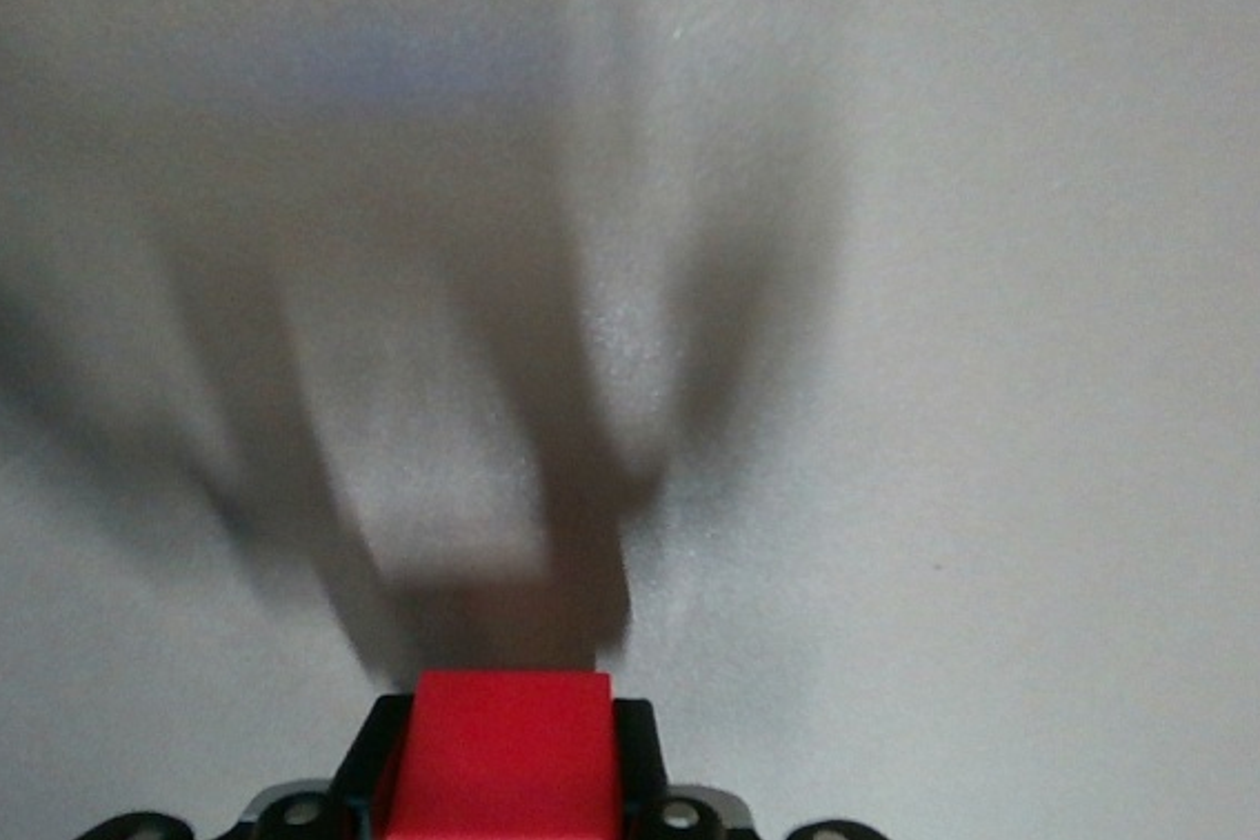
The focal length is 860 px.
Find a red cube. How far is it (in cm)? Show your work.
Location: (503, 827)
Opposite edges: (390, 820), (618, 820)
Apparent size = 618 - 390 = 228 px
True size ≈ 3.4 cm
Depth = focal length * true size / apparent size = 860 * 3.4 / 228 = 12.8 cm
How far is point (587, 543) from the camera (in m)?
0.15
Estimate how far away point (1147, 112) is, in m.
0.11
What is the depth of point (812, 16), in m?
0.11
